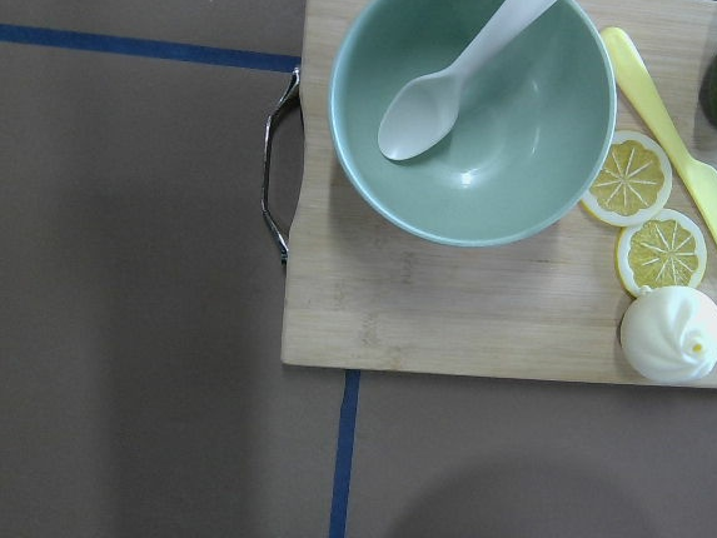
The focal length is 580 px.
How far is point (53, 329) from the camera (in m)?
0.340
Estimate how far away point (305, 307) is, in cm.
34.3
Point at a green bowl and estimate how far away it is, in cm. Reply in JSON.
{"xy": [502, 174], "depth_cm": 32.2}
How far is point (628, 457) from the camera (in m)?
0.369
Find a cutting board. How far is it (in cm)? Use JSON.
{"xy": [412, 313], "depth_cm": 34.9}
